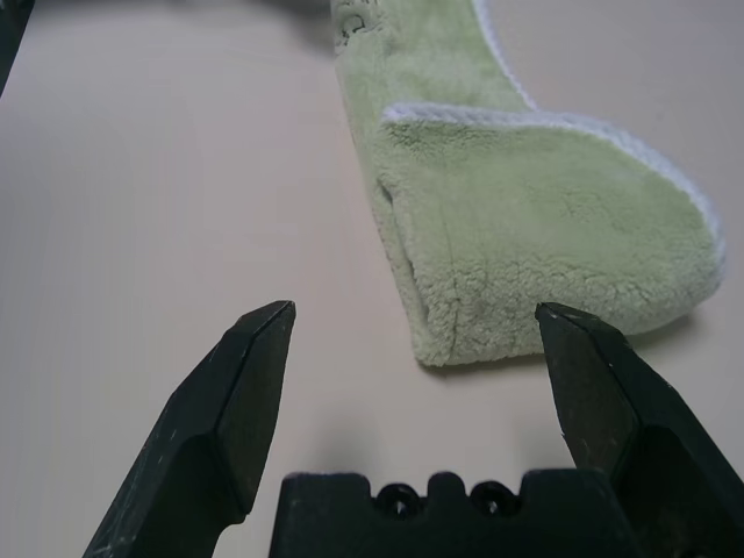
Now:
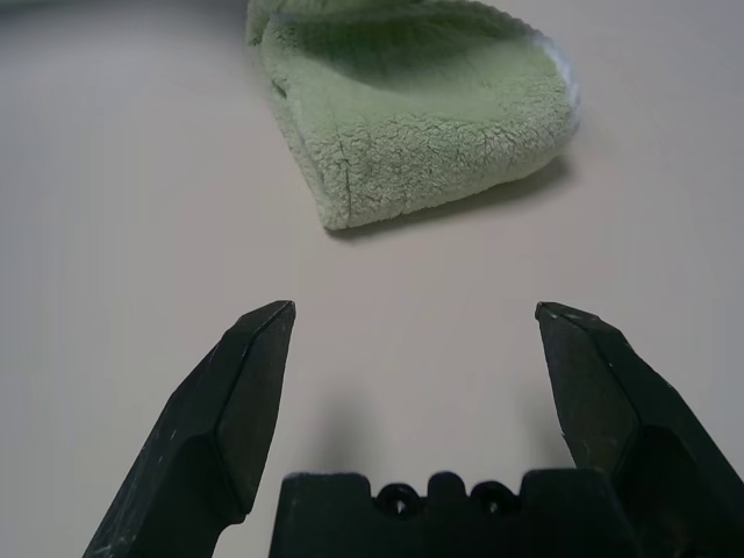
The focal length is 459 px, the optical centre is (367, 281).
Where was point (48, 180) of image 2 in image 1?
[123, 257]
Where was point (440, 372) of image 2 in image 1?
hidden
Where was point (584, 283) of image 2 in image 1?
hidden
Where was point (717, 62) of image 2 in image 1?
out of view
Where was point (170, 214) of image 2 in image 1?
hidden
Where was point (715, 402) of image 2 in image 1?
out of view
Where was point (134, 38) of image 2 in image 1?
[223, 112]
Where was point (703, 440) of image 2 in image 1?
on the gripper
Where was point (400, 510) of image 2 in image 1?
on the gripper
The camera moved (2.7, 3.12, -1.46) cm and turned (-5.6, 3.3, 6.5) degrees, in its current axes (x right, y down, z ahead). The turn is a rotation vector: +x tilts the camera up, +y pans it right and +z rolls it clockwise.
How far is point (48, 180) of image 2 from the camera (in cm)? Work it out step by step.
Match in image 1: (123, 257)
Lens distortion: small
Corrected for the turn = (123, 257) rotated by (5.6, -3.3, -6.5) degrees = (82, 241)
Disparity in y = 241 − 180 = 61 px
Pixels from centre = 241 − 281 = -40 px
Depth = (focal length × move down − pixels from centre × move ahead) / disparity = (459 × 3.12 − (-40) × (-1.46)) / 61 = (1432.08 − 58.4) / 61 = 1373.68 / 61 = 22.5 cm
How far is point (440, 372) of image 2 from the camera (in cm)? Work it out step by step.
Match in image 1: hidden, so can't triangulate
Depth by eye ≈ 18.6 cm
